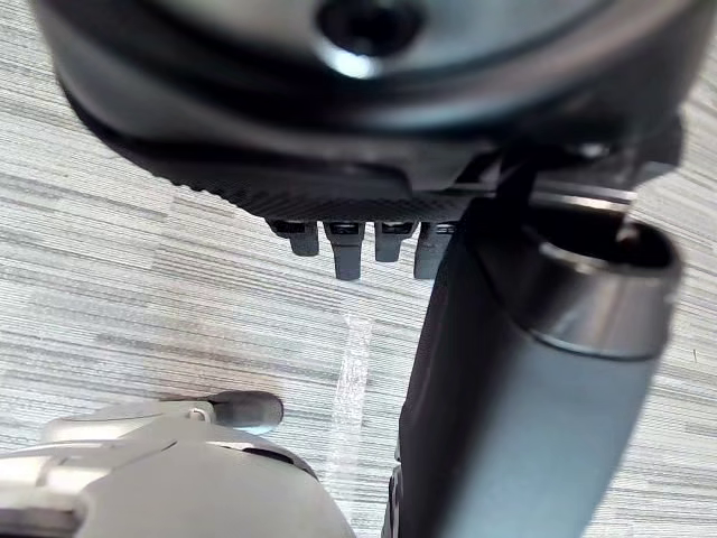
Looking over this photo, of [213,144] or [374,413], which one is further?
[374,413]

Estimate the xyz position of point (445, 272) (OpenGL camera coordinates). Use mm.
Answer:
(12, 2, -57)

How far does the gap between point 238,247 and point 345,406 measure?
0.316 metres

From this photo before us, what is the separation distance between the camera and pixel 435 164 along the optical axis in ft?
0.175

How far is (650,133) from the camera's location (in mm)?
45

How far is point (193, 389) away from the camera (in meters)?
0.500

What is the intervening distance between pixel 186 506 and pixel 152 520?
0.041 ft

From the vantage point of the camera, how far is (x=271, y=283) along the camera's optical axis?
1.808ft

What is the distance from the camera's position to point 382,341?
592 mm

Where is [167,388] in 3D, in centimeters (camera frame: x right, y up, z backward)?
(-30.1, -14.8, -49.1)

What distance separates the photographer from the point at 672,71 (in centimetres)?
4.0

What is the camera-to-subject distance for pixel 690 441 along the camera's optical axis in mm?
786

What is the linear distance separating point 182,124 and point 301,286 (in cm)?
52.3

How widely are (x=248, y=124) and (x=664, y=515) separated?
3.595ft

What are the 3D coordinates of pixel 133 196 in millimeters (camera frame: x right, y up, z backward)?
(-367, 139, -514)

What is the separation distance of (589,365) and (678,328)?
1.075 metres

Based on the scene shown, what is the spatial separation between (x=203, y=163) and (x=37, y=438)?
627mm

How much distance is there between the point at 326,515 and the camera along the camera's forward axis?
12.9 cm

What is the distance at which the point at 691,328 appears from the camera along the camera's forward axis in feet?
2.754

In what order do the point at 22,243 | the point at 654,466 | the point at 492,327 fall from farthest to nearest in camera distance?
1. the point at 654,466
2. the point at 22,243
3. the point at 492,327

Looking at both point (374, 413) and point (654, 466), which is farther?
point (654, 466)

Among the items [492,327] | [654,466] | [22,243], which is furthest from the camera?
[654,466]
